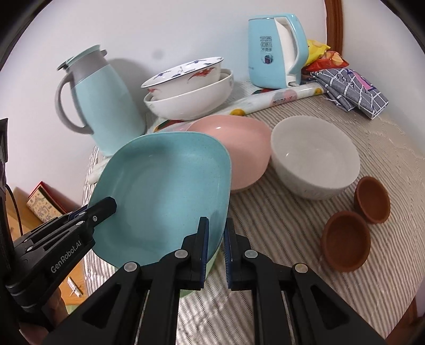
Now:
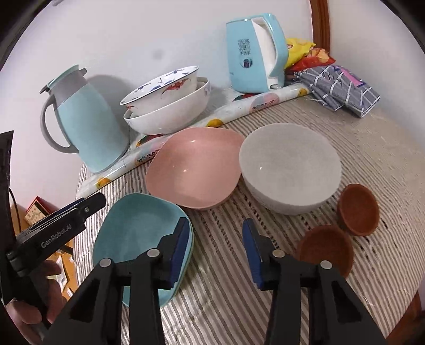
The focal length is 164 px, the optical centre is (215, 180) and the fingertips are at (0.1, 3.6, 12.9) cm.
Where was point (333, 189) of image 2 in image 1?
[354, 177]
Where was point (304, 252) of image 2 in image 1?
[328, 236]
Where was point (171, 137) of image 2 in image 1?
[194, 123]
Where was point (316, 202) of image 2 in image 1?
[340, 188]
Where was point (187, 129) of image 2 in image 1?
[212, 116]
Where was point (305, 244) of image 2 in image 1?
[330, 228]
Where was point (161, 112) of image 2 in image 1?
[185, 98]
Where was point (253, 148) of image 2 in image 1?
[283, 136]
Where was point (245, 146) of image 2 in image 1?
[275, 133]
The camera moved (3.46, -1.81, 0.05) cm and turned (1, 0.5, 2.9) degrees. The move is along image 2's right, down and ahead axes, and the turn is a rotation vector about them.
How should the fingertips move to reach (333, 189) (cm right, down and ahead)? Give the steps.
In image 1: (354, 177)
Lens distortion: too large to triangulate
Depth by eye ≈ 13.4 cm
Right of the camera ≈ 11.9 cm
Down from the camera ≈ 0.9 cm
From the fingertips = (right, down, depth) - fingertips = (11.9, 0.9, 13.4) - (0.1, 3.6, 12.9) = (11.8, -2.7, 0.5) cm
Would closing now pinch that exact spot? no
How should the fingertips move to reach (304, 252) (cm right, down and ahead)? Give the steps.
In image 1: (328, 236)
Lens distortion: too large to triangulate
Depth by eye ≈ 13.9 cm
Right of the camera ≈ 9.2 cm
Down from the camera ≈ 7.5 cm
From the fingertips = (right, down, depth) - fingertips = (9.2, 7.5, 13.9) - (0.1, 3.6, 12.9) = (9.1, 3.9, 1.0) cm
Would closing now pinch that exact spot? no
